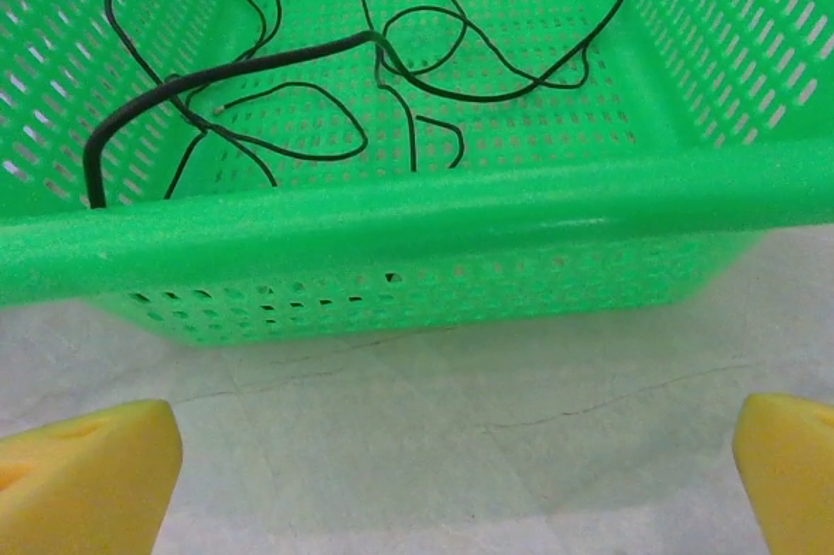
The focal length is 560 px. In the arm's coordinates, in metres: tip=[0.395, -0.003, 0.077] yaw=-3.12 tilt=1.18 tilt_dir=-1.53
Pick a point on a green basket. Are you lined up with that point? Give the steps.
Green basket: pixel (425, 222)
Going straight down, the gripper lands at: (469, 522)
Gap right in the image ≈ -0.003 m
Gap up in the image ≈ 0.019 m
Image right, in the arm's axes = (cos(yaw), sin(yaw)) = (cos(-3.12), sin(-3.12)) = (-1.000, -0.022)
Image up, in the arm's axes = (-sin(yaw), cos(yaw)) = (0.022, -1.000)
Move = gap right · image right + gap up · image up = -0.003 · (-1.000, -0.022) + 0.019 · (0.022, -1.000) = (0.003, -0.019) m
Target = tip + move = (0.395, -0.003) + (0.003, -0.019) = (0.398, -0.022) m
Distance to move = √(0.003² + (-0.019)²) = 0.019 m
Lined up (within 0.02 m)? 0.019 < 0.02, so yes
